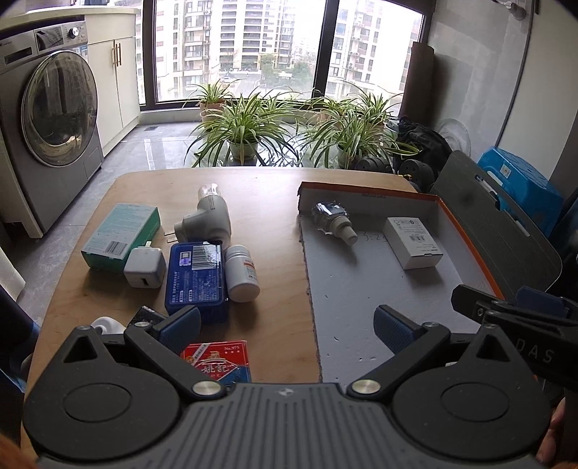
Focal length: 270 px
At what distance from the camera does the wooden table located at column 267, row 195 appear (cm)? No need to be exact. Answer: Roughly 41cm from the viewpoint.
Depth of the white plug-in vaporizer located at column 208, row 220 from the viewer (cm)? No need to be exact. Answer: Around 28cm.
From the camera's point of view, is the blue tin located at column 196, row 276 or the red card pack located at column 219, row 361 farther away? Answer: I think the blue tin.
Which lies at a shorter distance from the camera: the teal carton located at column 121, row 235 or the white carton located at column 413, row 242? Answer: Looks like the teal carton.
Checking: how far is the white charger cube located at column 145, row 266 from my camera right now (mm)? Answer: About 250mm.
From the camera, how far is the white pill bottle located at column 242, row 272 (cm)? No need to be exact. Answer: That's 25cm.
